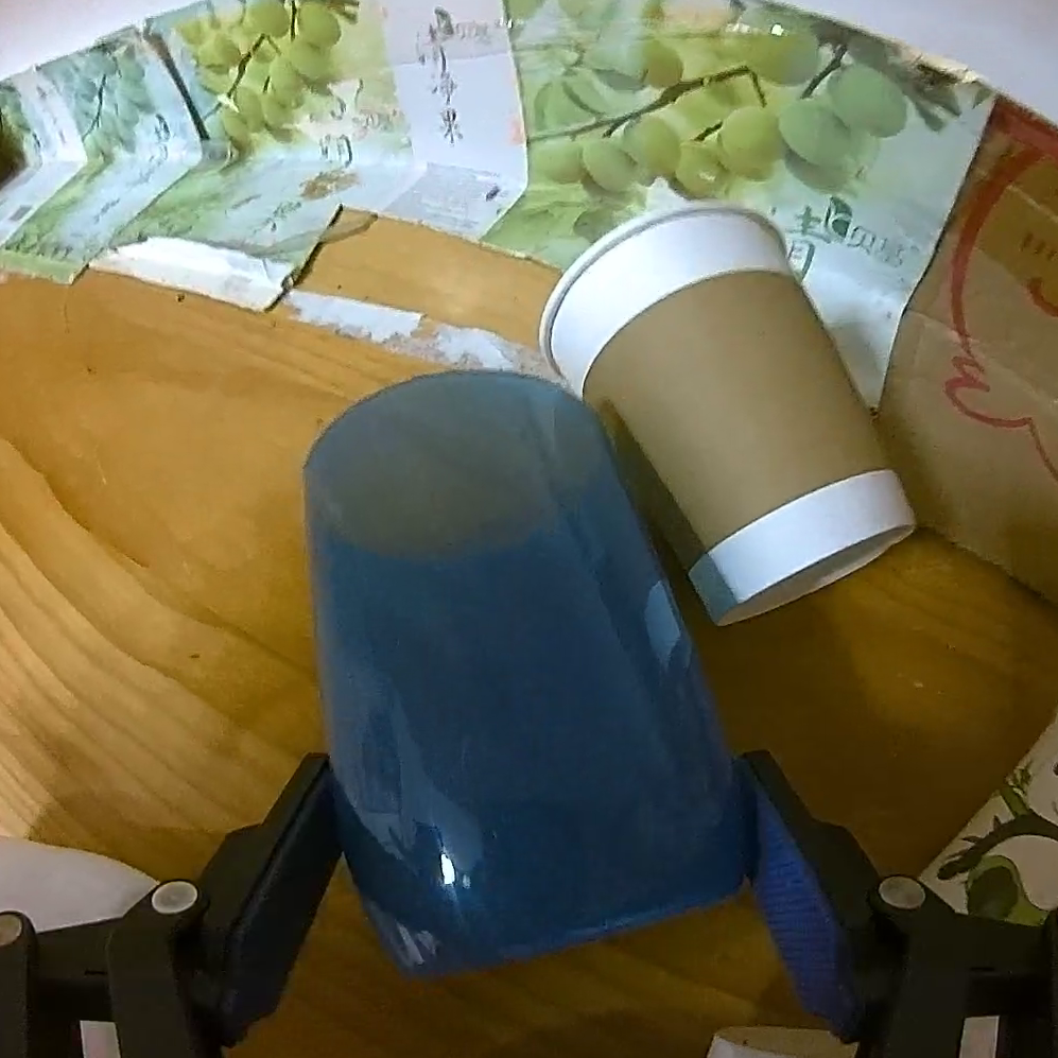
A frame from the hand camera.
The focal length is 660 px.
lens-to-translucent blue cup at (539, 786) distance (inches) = 4
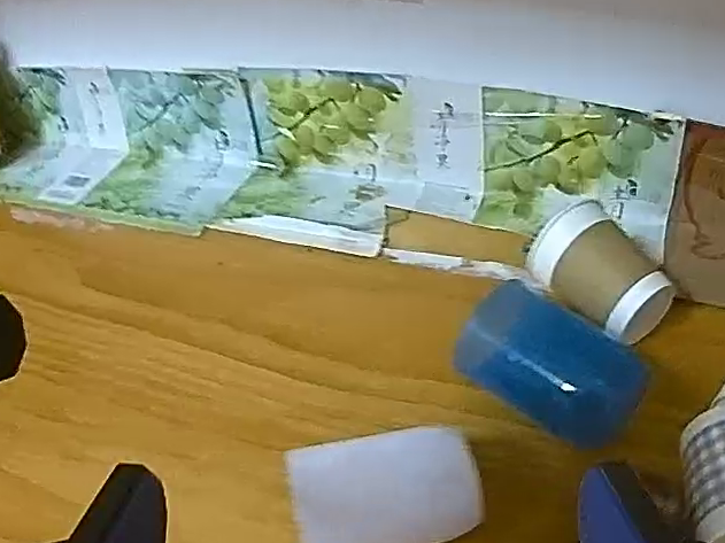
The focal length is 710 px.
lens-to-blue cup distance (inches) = 16
